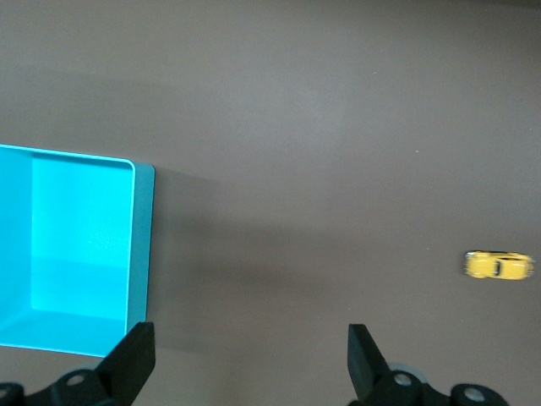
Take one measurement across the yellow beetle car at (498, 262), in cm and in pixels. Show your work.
Physical size ≈ 4.6 cm
Opposite edges: (498, 278), (499, 251)
Size in pixels = sqrt((499 - 498)^2 + (278 - 251)^2) = 27 px
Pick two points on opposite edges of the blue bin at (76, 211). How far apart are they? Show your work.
Physical size ≈ 33.5 cm
Opposite edges: (65, 351), (77, 153)
Size in pixels = sqrt((77 - 65)^2 + (351 - 153)^2) = 198 px
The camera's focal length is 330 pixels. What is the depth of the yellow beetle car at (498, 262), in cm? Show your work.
Distance from the camera = focal length * physical size / size in pixels = 330 * 4.6 / 27 = 56.2 cm
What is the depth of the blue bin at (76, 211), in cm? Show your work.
Distance from the camera = focal length * physical size / size in pixels = 330 * 33.5 / 198 = 55.8 cm
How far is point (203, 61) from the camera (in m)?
0.555
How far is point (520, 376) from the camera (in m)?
0.619
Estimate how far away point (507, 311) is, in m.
0.603
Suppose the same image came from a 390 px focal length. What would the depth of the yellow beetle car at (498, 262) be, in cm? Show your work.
Distance from the camera = focal length * physical size / size in pixels = 390 * 4.6 / 27 = 66.4 cm
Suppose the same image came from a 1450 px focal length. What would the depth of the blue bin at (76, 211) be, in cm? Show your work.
Distance from the camera = focal length * physical size / size in pixels = 1450 * 33.5 / 198 = 245.3 cm
